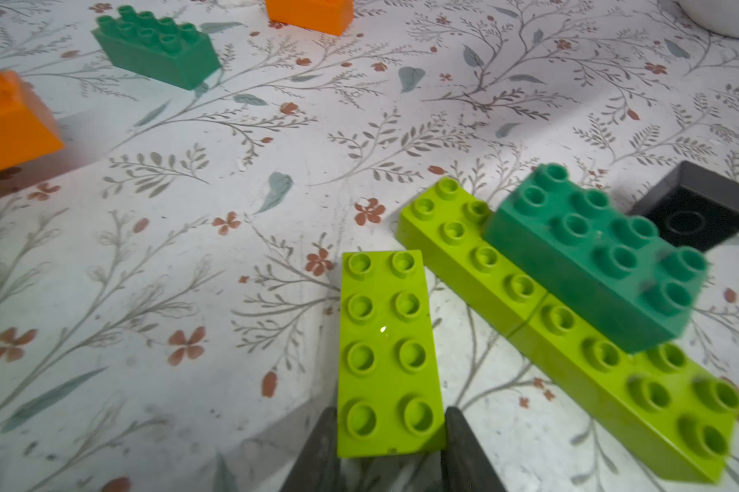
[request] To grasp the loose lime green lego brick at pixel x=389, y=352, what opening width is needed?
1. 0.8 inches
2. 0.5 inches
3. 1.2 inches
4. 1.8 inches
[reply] 3
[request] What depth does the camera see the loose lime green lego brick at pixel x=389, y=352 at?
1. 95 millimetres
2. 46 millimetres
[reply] 1
